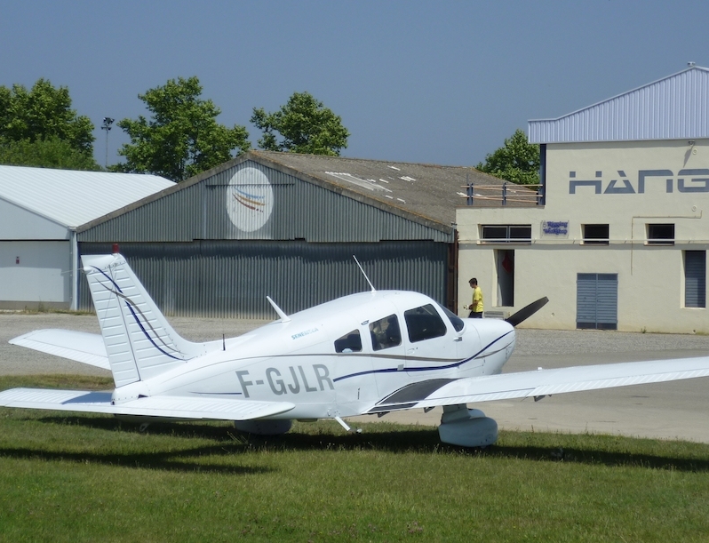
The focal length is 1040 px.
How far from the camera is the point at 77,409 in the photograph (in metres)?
11.0

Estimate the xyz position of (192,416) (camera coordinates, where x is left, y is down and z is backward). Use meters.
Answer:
(1.66, 1.48, -10.72)

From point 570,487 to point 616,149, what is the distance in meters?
26.5

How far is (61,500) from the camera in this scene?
368 inches

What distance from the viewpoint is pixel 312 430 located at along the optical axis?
14238mm

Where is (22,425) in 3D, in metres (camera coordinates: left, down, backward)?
(4.36, 2.02, -13.87)

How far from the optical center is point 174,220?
145 ft

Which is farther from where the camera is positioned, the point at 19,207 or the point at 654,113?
the point at 19,207

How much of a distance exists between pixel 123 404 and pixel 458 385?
3981mm

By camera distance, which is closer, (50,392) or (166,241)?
(50,392)

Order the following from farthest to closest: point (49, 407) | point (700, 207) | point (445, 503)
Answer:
point (700, 207)
point (49, 407)
point (445, 503)

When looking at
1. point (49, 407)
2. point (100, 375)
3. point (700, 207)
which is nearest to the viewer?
point (49, 407)

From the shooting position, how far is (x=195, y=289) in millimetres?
43734

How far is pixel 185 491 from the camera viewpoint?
9.82 metres

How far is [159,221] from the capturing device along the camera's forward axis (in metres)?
44.6

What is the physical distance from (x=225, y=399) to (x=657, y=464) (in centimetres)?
486

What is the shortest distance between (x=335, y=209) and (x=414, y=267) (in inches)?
160

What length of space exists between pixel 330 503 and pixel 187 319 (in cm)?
3383

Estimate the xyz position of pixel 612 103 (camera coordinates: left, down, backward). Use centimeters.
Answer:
(-877, -571, -3528)

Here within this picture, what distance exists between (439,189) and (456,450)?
116 ft

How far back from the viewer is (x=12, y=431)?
1327 centimetres

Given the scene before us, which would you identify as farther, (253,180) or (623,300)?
(253,180)

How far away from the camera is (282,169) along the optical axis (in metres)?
41.4
